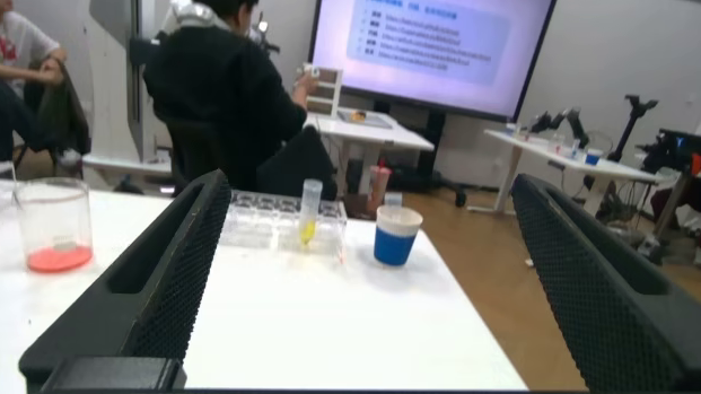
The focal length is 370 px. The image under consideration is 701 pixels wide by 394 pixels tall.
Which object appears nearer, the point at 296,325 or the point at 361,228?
the point at 296,325

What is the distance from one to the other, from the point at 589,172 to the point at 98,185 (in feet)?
9.274

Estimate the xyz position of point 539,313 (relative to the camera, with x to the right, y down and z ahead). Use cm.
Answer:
(96.8, 59.8, 188.4)

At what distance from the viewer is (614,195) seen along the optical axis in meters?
2.774

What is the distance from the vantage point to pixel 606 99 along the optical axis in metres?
3.431

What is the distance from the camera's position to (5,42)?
6.608 ft

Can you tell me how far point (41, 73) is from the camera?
2.065 m

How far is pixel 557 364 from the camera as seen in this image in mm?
1535

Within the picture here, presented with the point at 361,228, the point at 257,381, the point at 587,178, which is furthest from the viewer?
the point at 587,178

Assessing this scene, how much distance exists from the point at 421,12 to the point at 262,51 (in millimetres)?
2187

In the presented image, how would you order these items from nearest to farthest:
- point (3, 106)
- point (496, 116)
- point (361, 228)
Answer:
point (361, 228) < point (3, 106) < point (496, 116)

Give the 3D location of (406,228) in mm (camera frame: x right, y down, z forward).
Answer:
(90, 51, 591)

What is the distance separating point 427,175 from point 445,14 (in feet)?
4.506

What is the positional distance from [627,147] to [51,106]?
4.765 m

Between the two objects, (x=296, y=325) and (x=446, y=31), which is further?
(x=446, y=31)

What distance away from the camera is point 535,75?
10.854 ft

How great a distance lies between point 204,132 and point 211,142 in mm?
40

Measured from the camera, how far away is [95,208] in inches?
25.64

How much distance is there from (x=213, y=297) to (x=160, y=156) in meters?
2.140

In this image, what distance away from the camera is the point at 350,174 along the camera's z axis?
10.482 ft

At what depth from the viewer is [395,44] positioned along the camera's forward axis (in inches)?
118.67

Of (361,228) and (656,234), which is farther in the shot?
(656,234)

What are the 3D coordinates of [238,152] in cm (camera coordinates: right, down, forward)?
(-37.1, -14.6, 120.9)
